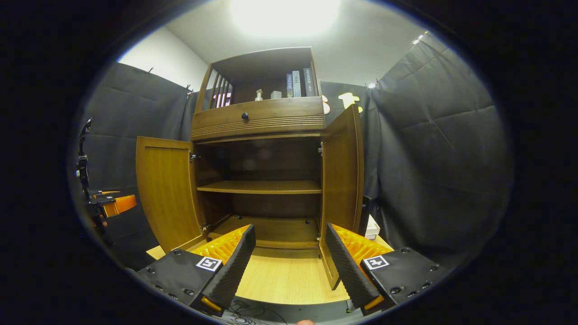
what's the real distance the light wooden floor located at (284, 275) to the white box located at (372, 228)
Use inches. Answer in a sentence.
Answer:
The vector from the light wooden floor located at (284, 275) to the white box located at (372, 228) has a length of 18.3 in.
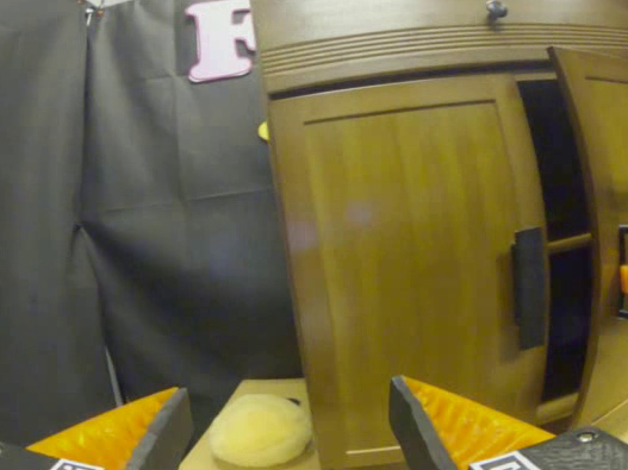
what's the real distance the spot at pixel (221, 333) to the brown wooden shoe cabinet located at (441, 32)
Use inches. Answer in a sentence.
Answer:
The vector from the spot at pixel (221, 333) to the brown wooden shoe cabinet located at (441, 32) has a length of 36.2 in.
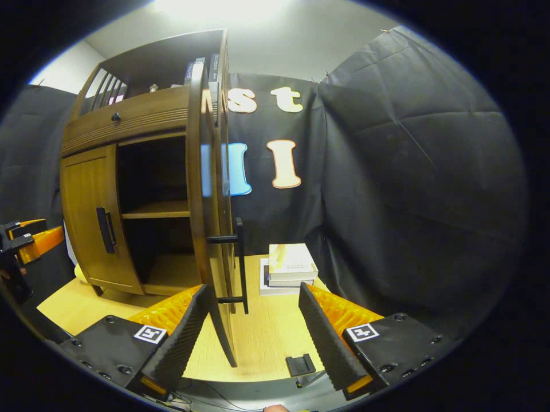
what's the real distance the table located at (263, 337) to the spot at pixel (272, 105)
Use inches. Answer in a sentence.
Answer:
The vector from the table located at (263, 337) to the spot at pixel (272, 105) has a length of 53.8 in.
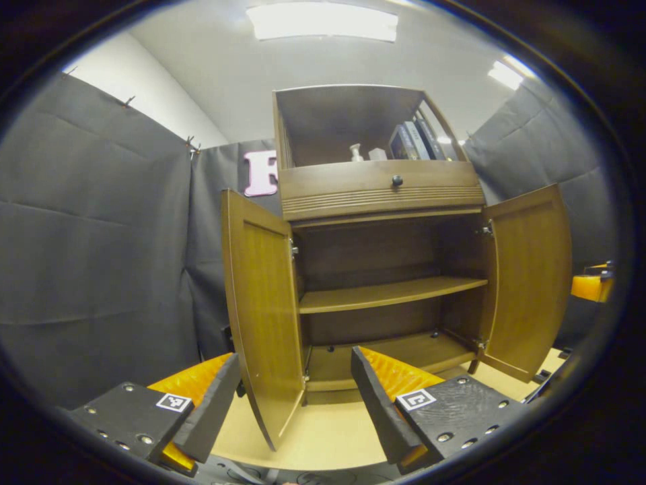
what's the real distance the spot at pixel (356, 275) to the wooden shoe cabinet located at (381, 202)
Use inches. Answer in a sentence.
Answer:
The vector from the spot at pixel (356, 275) to the wooden shoe cabinet located at (381, 202) has a length of 17.0 in.
